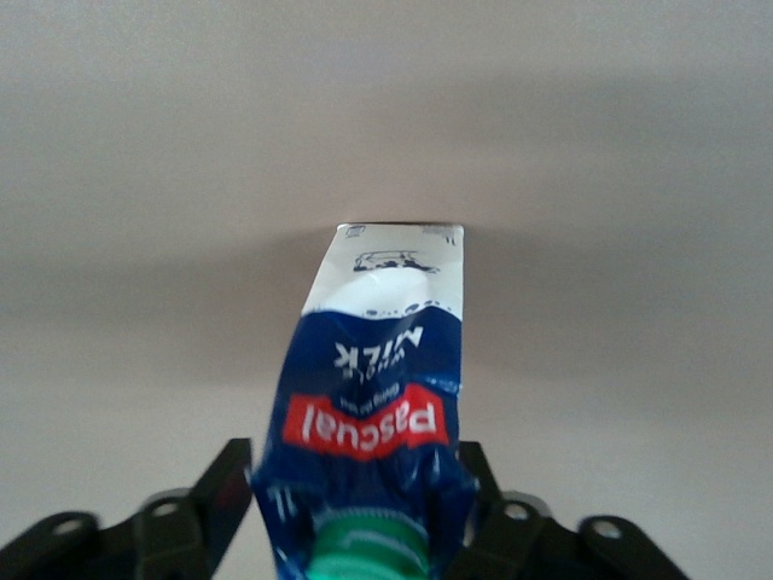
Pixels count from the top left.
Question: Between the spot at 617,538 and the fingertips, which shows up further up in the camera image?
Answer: the fingertips

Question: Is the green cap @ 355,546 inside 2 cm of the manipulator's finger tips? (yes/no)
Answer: no

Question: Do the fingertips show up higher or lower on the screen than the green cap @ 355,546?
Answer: higher

